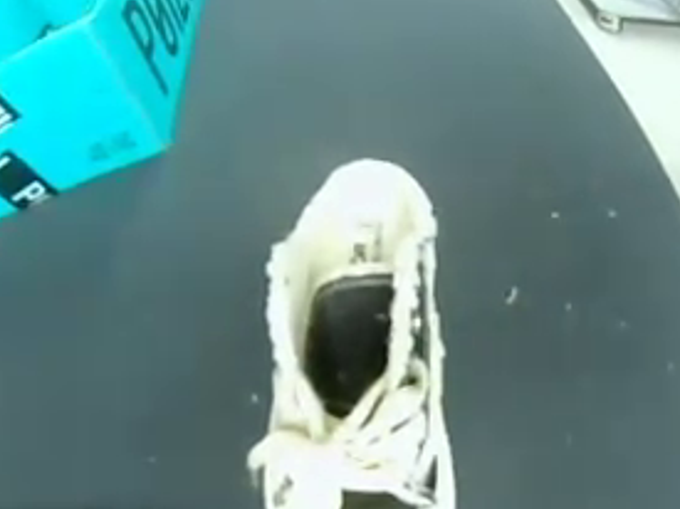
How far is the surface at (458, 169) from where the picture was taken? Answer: Approximately 15.0 in.
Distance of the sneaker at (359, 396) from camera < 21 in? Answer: Yes.
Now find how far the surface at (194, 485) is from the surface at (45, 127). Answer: Approximately 12.8 in.
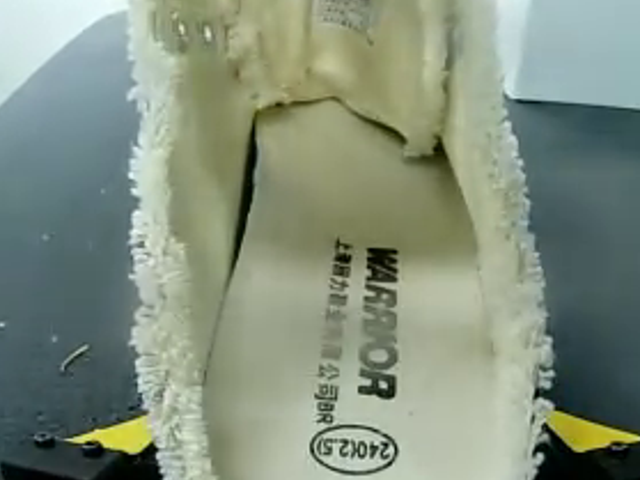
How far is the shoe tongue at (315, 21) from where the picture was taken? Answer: Approximately 5.4 in.
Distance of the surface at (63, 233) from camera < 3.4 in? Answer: No.
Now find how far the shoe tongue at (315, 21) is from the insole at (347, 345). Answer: Approximately 3.7 in.
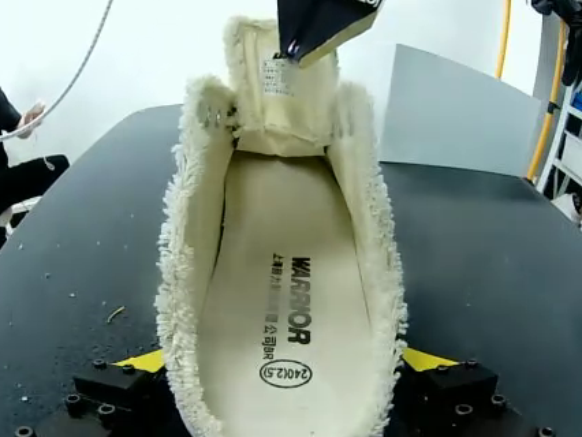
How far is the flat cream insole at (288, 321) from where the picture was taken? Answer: Approximately 4.1 in.
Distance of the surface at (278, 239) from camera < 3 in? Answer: No.
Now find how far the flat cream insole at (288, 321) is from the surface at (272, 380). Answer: Approximately 1.0 in.
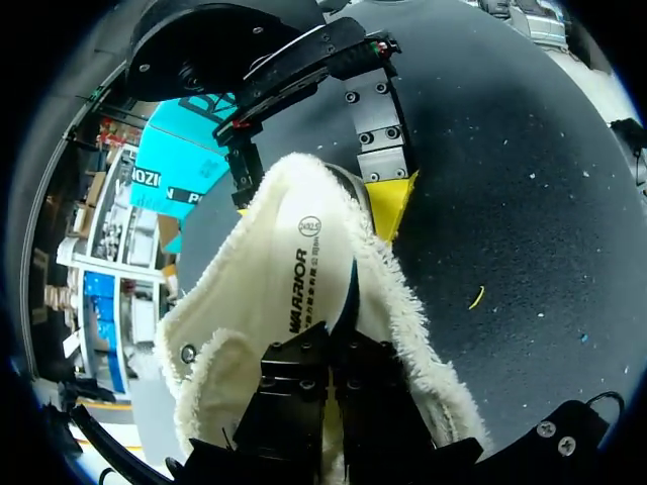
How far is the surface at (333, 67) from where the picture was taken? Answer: Approximately 2.6 in.
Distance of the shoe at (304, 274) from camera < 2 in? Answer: No.
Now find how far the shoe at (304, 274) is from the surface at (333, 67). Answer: Approximately 4.1 in.
